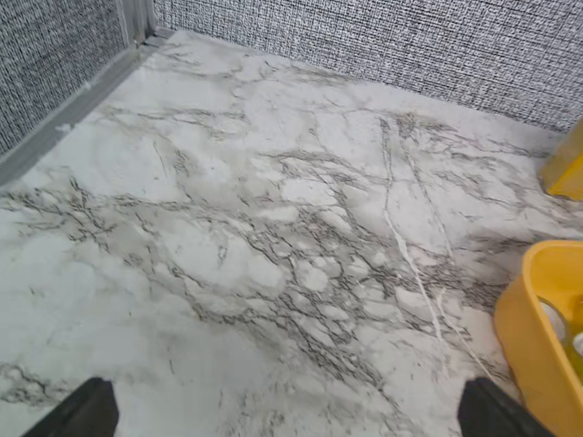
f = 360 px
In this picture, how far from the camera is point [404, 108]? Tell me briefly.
In camera coordinates, point [404, 108] has a depth of 48.4 cm.
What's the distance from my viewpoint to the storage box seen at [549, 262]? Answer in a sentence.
The depth at the storage box seen at [549, 262] is 28.9 cm.
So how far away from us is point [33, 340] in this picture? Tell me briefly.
The distance between the lens and point [33, 340] is 25.0 cm.
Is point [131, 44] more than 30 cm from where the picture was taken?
Yes.
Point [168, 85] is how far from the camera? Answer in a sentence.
The estimated depth of point [168, 85] from the camera is 43.8 cm.
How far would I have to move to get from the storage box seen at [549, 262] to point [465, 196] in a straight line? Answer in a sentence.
The straight-line distance between the storage box seen at [549, 262] and point [465, 196] is 12.2 cm.
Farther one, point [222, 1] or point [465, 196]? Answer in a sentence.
Out of point [222, 1] and point [465, 196], the one further from the camera is point [222, 1].
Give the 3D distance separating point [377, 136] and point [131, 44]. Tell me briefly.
Point [377, 136] and point [131, 44] are 41.0 cm apart.
